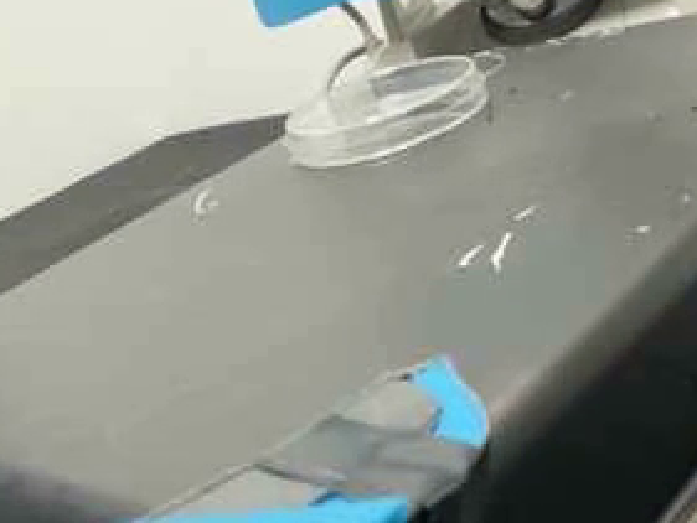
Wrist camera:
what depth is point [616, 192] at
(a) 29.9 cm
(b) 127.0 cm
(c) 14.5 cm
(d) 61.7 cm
(a)
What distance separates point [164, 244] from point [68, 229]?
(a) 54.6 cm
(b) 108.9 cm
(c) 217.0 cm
(a)
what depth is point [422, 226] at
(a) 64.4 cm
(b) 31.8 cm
(b)
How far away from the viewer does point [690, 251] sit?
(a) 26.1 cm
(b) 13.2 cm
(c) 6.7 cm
(a)
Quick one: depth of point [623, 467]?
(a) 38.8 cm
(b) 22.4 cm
(b)
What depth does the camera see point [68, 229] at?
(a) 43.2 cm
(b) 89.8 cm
(b)
